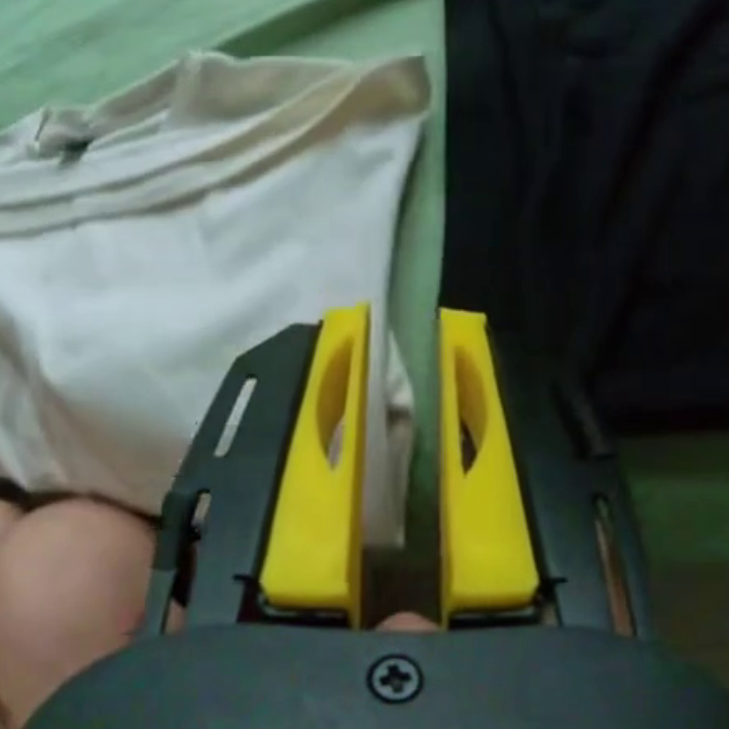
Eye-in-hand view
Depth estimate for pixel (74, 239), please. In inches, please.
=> 11.3 in
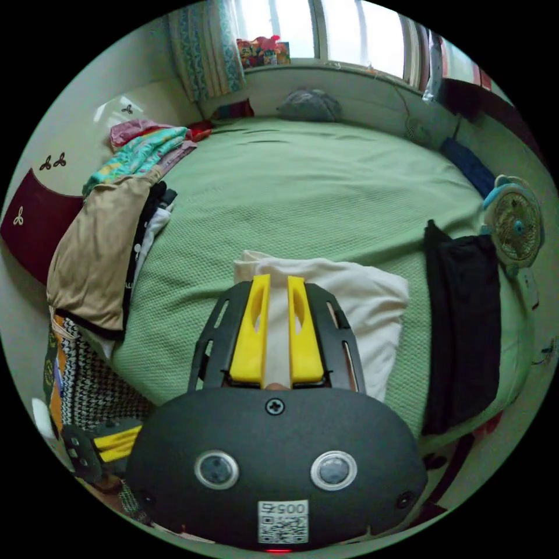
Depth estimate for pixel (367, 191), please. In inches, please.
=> 13.3 in
